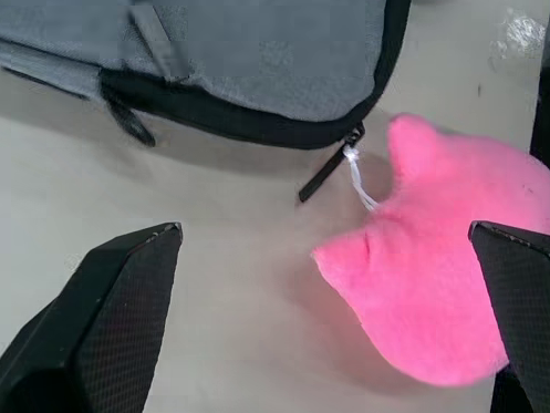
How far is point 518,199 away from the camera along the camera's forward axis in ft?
0.577

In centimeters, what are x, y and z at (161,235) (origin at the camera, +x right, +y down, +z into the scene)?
(-2.4, 0.6, 9.2)

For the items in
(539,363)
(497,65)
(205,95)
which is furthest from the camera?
(497,65)

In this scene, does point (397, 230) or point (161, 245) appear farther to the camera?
point (397, 230)

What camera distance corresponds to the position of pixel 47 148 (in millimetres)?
180

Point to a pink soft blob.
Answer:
[448,266]

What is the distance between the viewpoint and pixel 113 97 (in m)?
0.154

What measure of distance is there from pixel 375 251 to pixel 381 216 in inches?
0.80

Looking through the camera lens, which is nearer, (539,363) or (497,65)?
(539,363)

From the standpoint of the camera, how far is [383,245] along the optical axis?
16.8 cm

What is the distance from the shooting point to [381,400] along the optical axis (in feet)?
0.577

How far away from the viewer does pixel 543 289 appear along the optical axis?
74mm

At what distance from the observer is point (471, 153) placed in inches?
7.34

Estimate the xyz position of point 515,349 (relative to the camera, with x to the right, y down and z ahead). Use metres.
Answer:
(0.047, 0.028, 0.084)

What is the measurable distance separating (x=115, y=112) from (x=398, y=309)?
0.129m

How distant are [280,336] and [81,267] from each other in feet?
0.381

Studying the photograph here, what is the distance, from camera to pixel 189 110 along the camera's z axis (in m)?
0.153

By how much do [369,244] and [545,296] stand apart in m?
0.096
